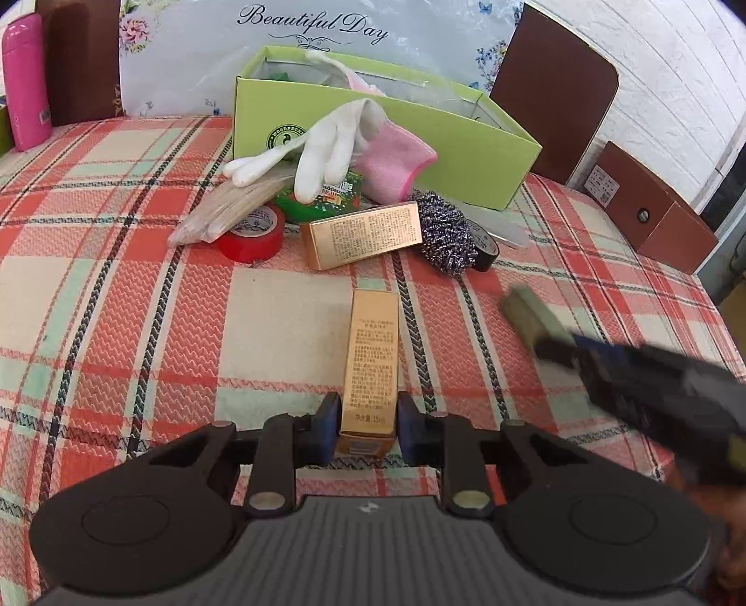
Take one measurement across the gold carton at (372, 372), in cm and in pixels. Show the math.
True size ~ 2.2 cm
Edge pixels: (345, 370), (398, 375)
Apparent size = sqrt((398 - 345)**2 + (375 - 370)**2) = 53 px
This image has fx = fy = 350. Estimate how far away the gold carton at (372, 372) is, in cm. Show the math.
Depth = focal length * true size / apparent size = 350 * 2.2 / 53 = 14.5 cm
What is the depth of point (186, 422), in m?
0.144
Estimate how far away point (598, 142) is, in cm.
45.2
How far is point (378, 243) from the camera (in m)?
0.224
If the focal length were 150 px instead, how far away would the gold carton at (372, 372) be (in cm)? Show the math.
Depth = focal length * true size / apparent size = 150 * 2.2 / 53 = 6.2 cm
